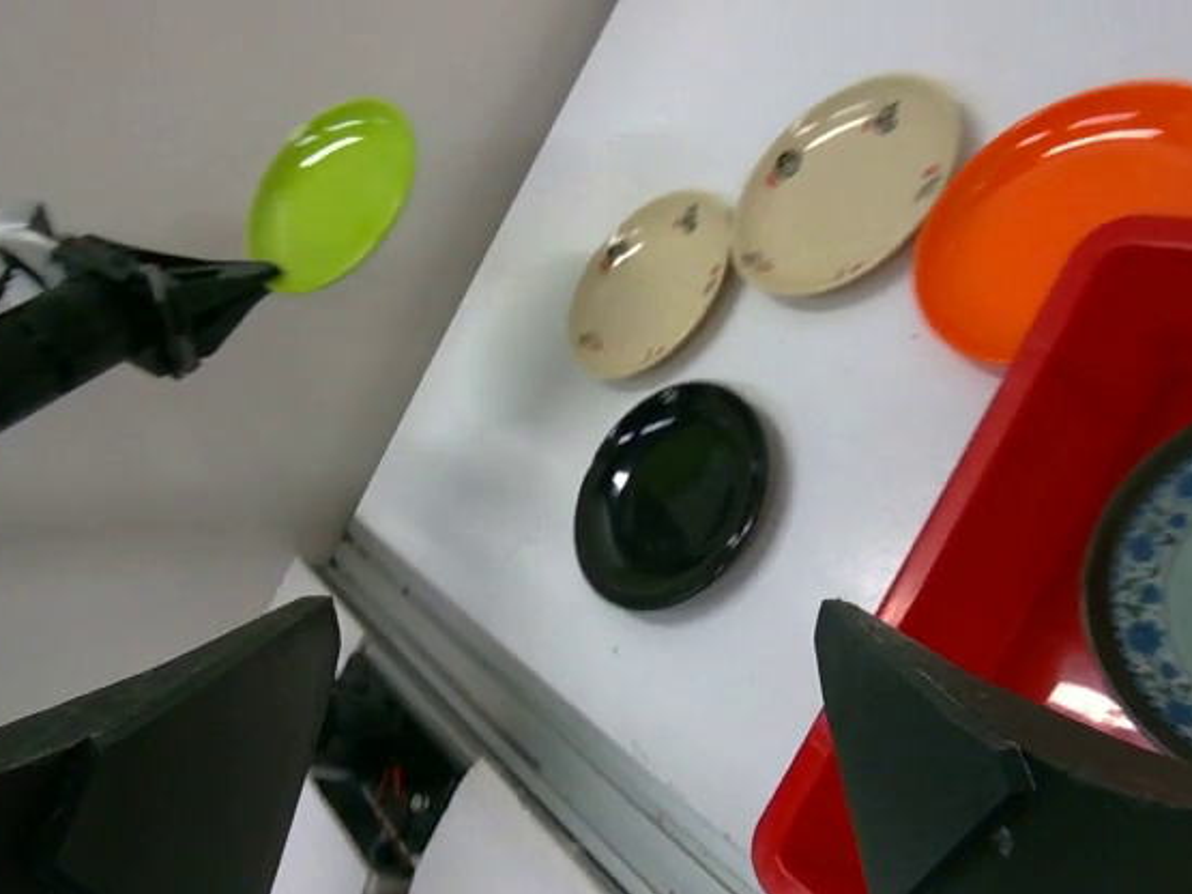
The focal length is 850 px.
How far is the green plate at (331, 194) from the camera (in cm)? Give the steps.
True span ≈ 13.5 cm
Edge pixels: (272, 262), (401, 112)
Apparent span = √((401 - 272)² + (262 - 112)²) = 198 px
Distance = focal length × true span / apparent span = 850 × 13.5 / 198 = 58.0 cm
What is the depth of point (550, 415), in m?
0.656
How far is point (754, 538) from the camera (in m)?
0.477
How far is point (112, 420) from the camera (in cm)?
73.2
